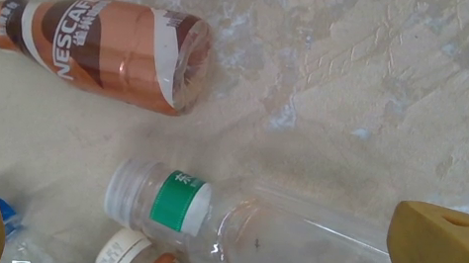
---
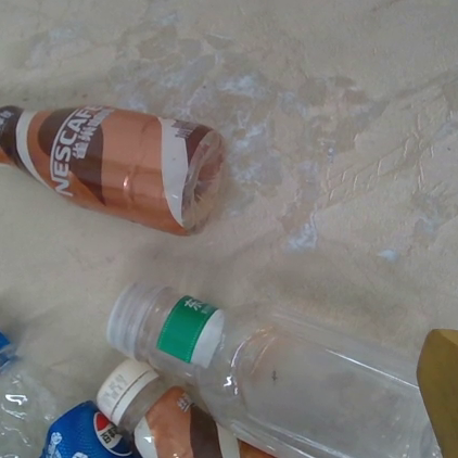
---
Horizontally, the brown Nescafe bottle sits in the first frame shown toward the left.
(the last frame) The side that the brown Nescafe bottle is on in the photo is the left.
